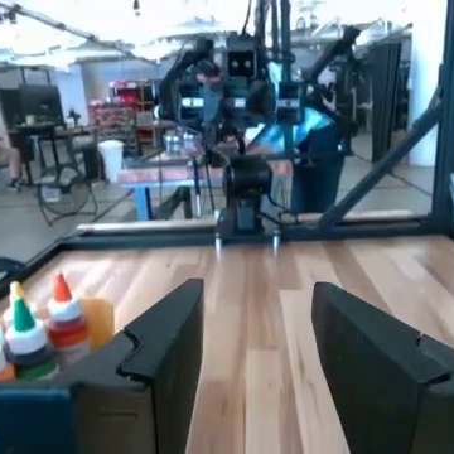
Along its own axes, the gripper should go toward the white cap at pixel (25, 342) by 16.7 cm to the left and 13.2 cm down.
